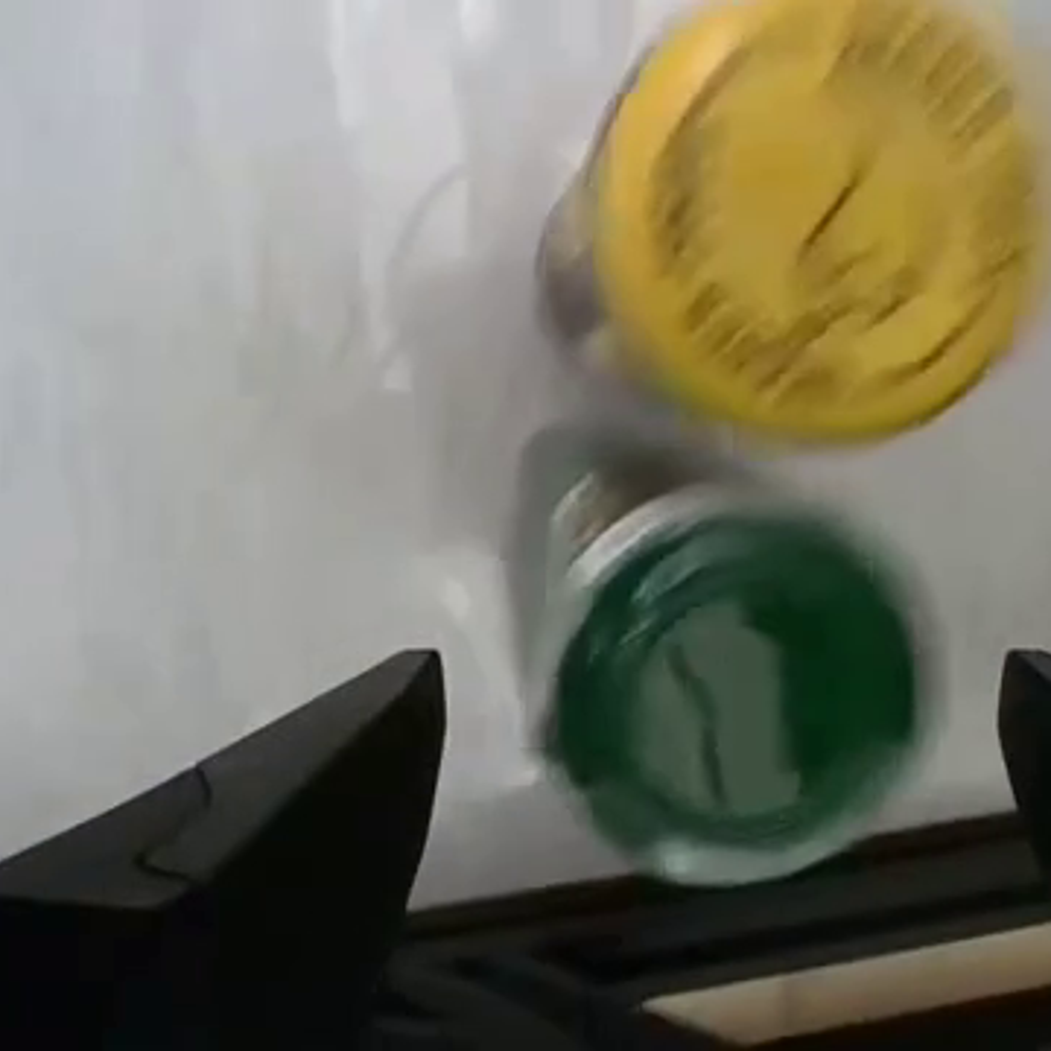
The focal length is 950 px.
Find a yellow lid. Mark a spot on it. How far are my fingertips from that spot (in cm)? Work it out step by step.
Where the fingertips would meet: at (734, 699), depth ≈ 11.0 cm
Yellow lid: at (818, 223), depth ≈ 9.3 cm
Forward = object depth - fingertip depth = 9.3 - 11.0 = -1.7 cm
Right of the fingertips ≈ 0.7 cm
Down from the fingertips ≈ -5.0 cm
Straight-line distance = √(forward² + right² + down²) = √((-1.7)² + 0.7² + (-5.0)²) = 5.3 cm
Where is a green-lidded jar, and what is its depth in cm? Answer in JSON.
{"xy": [713, 611], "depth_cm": 10.3}
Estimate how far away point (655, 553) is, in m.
0.101
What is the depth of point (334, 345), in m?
0.191
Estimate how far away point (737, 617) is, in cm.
10.3
